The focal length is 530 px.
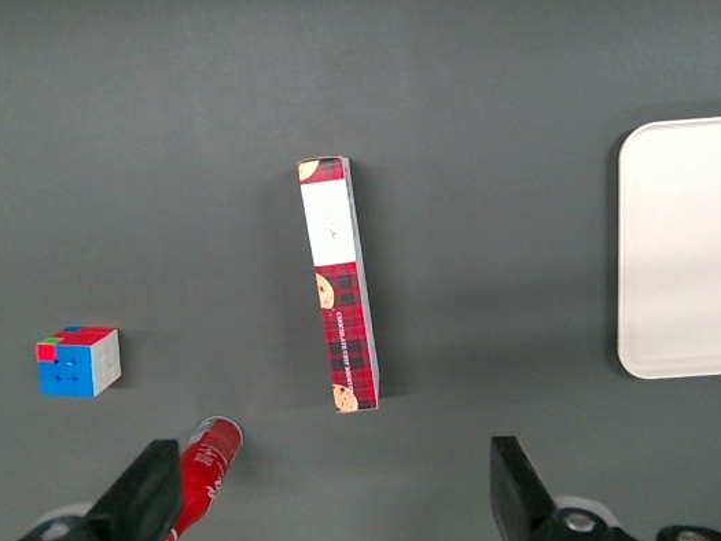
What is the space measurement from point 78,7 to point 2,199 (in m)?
0.207

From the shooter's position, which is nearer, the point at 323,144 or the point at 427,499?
the point at 323,144

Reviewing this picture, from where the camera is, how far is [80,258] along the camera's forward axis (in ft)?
1.822

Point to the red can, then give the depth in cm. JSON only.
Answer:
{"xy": [208, 468], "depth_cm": 49.6}

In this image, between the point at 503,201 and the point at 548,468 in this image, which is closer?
the point at 503,201

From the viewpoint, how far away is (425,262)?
1.788 feet

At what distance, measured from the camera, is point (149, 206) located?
1.782ft

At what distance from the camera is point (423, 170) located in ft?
1.733

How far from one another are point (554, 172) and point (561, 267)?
0.317 ft

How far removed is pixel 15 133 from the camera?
534mm

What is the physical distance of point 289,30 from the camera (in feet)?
1.666

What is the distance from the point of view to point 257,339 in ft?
1.857

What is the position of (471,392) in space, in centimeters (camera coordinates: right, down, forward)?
(11.9, 13.0, 56.9)

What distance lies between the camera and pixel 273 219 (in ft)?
1.777

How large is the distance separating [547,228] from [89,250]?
1.541 ft

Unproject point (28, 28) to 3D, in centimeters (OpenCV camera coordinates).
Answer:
(-32.0, -23.3, 51.5)

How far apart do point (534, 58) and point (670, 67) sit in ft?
0.431

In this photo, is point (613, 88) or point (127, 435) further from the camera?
point (127, 435)
